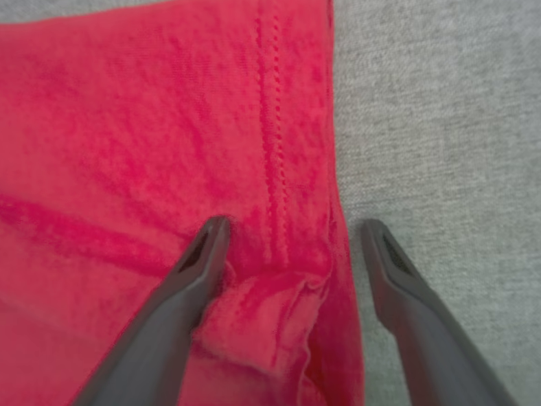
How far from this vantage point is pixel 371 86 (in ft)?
0.30

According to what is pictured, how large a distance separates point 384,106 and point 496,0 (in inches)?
1.55

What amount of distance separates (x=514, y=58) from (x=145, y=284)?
0.403 ft

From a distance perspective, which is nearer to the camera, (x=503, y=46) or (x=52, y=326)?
(x=503, y=46)

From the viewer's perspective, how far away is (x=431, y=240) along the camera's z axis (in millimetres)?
93

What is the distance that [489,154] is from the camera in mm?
88

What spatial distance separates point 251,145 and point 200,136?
0.01 meters

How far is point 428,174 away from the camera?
0.09 meters

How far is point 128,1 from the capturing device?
10.2 cm

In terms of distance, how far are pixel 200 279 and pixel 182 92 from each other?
5.2cm

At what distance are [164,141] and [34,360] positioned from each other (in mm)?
91

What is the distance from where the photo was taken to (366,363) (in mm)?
103

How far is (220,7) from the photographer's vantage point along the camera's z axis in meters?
0.09

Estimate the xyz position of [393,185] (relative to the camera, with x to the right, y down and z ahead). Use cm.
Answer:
(3.4, -0.5, 9.3)

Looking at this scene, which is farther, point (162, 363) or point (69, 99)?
point (69, 99)

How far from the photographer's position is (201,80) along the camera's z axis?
93 millimetres

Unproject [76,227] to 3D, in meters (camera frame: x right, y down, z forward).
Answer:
(-0.062, 0.008, 0.109)

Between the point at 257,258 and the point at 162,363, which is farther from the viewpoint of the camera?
the point at 257,258

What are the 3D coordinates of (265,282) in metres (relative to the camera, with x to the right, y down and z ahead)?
(-0.001, 0.022, 0.094)

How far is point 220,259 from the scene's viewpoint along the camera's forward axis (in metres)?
0.09

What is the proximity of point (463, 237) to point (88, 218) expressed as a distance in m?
0.11
